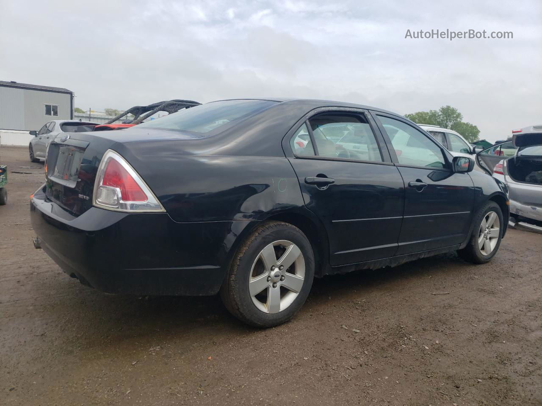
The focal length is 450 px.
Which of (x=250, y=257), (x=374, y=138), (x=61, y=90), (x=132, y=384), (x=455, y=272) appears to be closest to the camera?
(x=132, y=384)

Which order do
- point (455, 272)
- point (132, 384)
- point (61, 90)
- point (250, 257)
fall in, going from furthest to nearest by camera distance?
point (61, 90) > point (455, 272) > point (250, 257) > point (132, 384)

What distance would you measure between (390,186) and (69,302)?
2634 millimetres

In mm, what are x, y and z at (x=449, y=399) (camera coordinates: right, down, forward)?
(934, 1030, 2381)

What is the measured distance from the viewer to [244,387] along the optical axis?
2383mm

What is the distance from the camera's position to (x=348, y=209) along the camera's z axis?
3.37m

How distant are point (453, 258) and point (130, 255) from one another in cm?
409

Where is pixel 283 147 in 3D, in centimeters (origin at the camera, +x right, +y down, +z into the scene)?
(9, -38, 313)

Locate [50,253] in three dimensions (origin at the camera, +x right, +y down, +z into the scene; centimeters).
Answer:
(-142, 32, 291)

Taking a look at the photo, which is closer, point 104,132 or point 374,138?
point 104,132

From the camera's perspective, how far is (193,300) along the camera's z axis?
3.54 metres

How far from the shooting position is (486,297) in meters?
3.97

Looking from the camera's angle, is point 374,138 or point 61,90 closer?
point 374,138

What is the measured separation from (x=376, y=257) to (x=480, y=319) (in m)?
0.90

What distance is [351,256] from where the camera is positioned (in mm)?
3527

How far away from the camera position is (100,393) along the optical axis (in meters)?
2.25

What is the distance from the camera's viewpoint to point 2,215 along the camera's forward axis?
21.1 feet

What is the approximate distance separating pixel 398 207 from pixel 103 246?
237 cm

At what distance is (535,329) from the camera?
131 inches

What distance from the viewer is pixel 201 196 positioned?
2.64 m

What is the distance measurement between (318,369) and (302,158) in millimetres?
1411

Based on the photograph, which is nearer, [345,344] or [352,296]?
[345,344]

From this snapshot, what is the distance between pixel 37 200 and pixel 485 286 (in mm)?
3930
